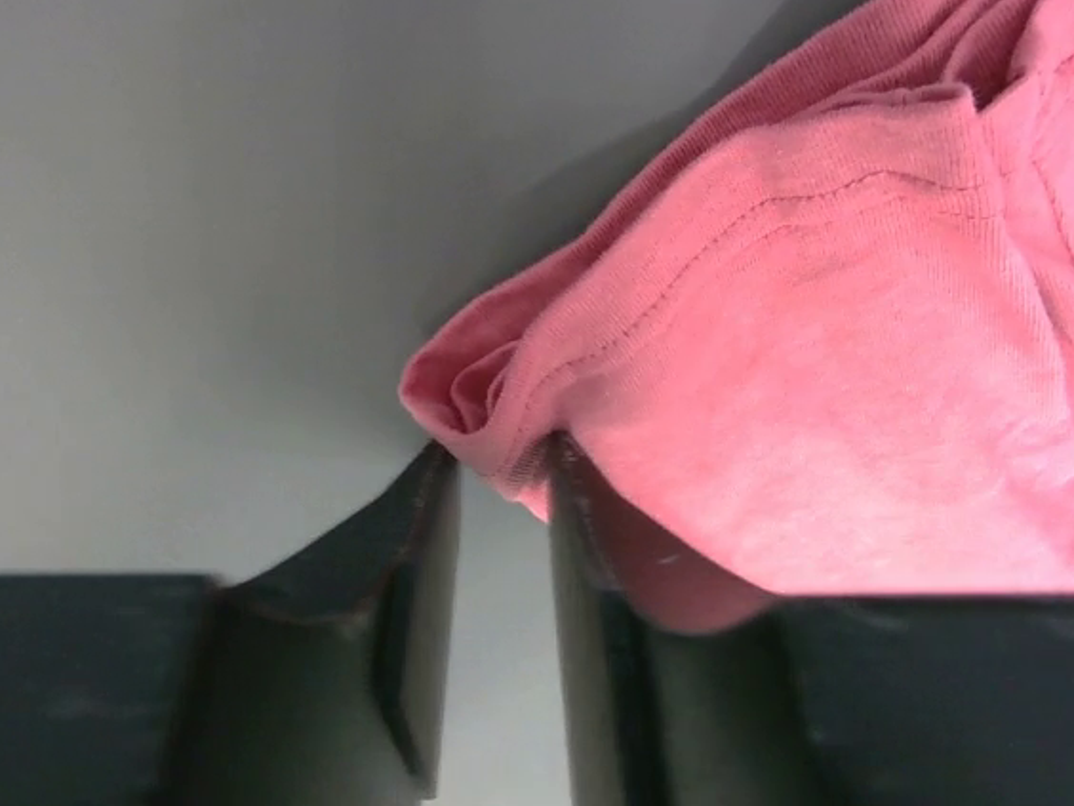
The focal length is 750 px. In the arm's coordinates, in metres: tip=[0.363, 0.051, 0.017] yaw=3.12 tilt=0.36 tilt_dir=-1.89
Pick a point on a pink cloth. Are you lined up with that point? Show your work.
Pink cloth: at (815, 343)
Where the gripper would land: (502, 451)
Offset right in the image ≈ 0.059 m
Offset up in the image ≈ 0.023 m
Image right, in the arm's axes = (cos(yaw), sin(yaw)) = (cos(3.12), sin(3.12)) = (-1.000, 0.022)
Image up, in the arm's axes = (-sin(yaw), cos(yaw)) = (-0.022, -1.000)
Move = offset right × image right + offset up × image up = 0.059 × (-1.000, 0.022) + 0.023 × (-0.022, -1.000) = (-0.060, -0.022) m
Goal = tip + move = (0.363, 0.051) + (-0.060, -0.022) = (0.303, 0.029) m
Distance to move = √((-0.060)² + (-0.022)²) = 0.064 m
Lined up (within 0.02 m)? 0.064 ≥ 0.02, so no
